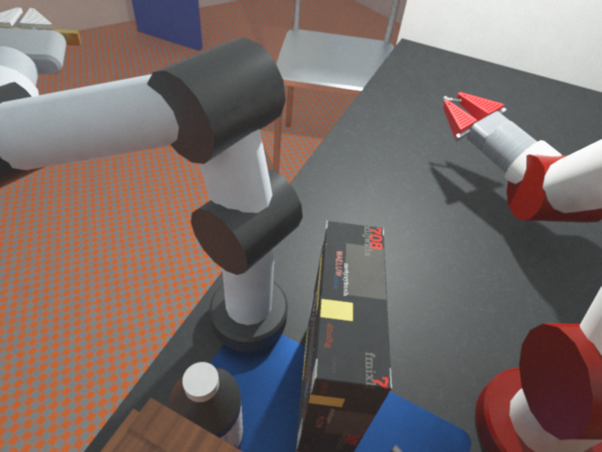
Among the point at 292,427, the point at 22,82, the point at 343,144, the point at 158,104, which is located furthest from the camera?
the point at 343,144

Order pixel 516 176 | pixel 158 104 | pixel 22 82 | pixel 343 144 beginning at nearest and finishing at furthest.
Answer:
pixel 158 104, pixel 22 82, pixel 516 176, pixel 343 144

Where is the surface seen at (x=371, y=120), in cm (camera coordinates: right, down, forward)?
(15.8, -23.5, 95.2)

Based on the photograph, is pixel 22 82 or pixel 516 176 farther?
pixel 516 176

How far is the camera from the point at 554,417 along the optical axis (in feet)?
1.290

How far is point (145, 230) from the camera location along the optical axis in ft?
5.092

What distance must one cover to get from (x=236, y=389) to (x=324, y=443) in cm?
10.6

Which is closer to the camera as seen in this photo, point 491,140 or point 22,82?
point 22,82

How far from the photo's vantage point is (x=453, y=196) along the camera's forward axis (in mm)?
799

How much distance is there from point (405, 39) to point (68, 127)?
1148 mm

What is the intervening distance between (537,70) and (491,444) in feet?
3.480

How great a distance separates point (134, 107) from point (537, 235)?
69.3 cm

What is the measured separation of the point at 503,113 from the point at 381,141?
0.788ft

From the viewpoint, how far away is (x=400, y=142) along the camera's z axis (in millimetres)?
904

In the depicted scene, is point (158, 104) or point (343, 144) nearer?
point (158, 104)

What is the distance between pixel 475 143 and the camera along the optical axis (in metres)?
0.731

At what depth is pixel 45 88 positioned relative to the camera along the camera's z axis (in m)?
2.126

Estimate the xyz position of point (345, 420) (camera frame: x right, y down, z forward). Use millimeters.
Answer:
(39, 171, 374)

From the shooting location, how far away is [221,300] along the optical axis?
564mm

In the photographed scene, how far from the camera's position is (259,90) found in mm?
347

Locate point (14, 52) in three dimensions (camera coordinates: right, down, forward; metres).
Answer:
(-0.287, -0.174, 0.427)

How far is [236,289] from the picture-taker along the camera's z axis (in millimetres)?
490

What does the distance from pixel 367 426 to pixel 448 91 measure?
0.921 metres
